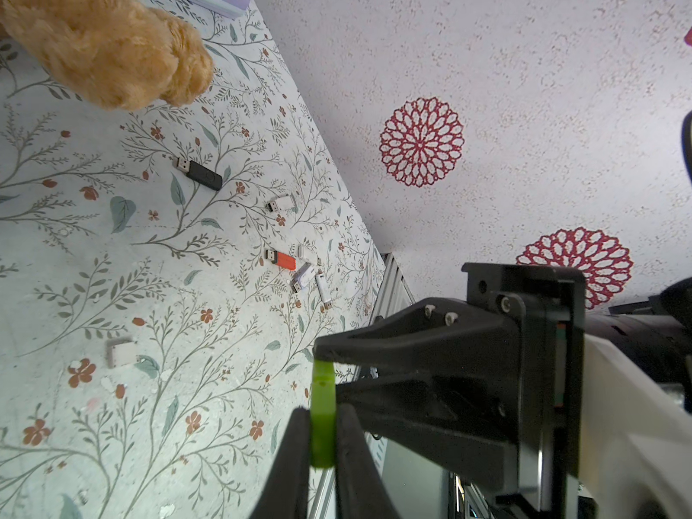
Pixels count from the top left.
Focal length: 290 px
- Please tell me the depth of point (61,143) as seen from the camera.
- Maybe 223 millimetres.
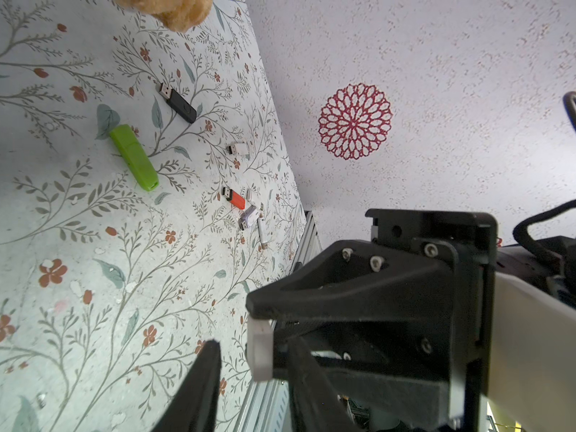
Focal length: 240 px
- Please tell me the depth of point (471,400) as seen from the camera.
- Maybe 114 millimetres.
